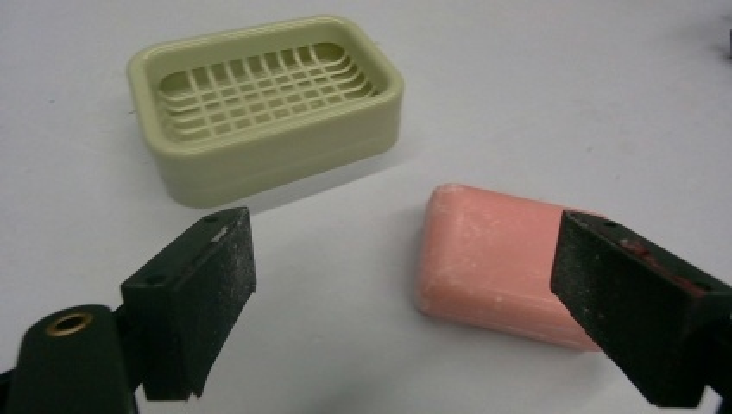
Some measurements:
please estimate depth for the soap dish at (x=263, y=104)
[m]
0.191 m.
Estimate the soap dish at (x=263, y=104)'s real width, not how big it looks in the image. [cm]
12.0 cm.
